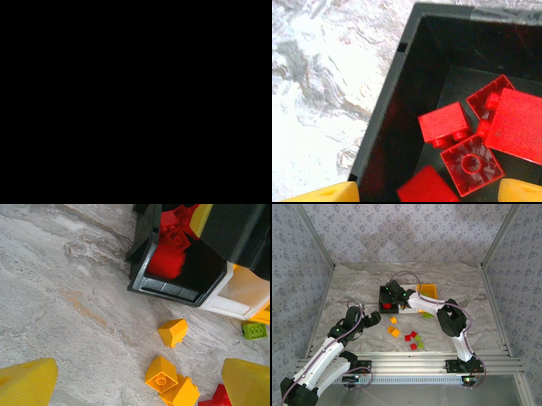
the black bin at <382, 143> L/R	Left.
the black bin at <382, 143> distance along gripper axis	5 cm.
